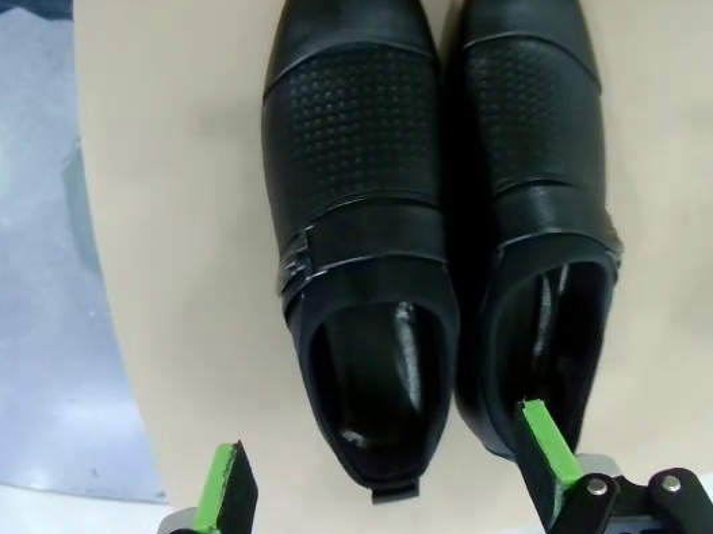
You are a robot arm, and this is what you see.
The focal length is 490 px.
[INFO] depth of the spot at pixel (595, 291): 20 cm
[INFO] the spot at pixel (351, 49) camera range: 21 cm
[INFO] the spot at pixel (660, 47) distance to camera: 25 cm
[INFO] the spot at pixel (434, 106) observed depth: 21 cm
